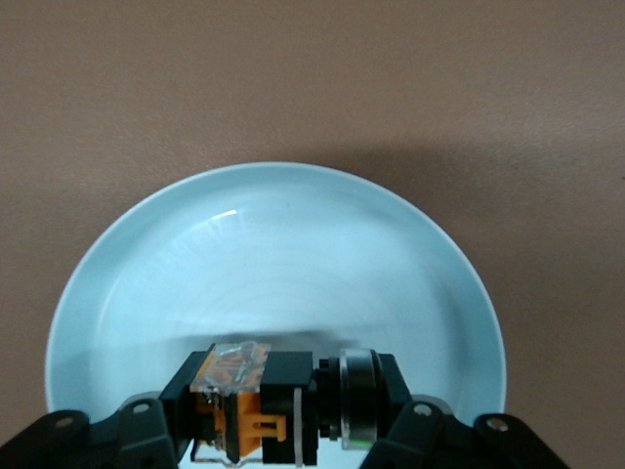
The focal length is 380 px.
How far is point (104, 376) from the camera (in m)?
0.16
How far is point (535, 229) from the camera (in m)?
0.16
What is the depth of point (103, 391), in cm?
15.8
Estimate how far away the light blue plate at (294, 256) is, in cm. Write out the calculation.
Real size ≈ 16.4 cm
Edges: (65, 291), (487, 293)
Size in the image = sqrt((487 - 65)^2 + (293 - 291)^2) = 422 px
Depth = focal length * real size / size in the image = 380 * 16.4 / 422 = 14.8 cm
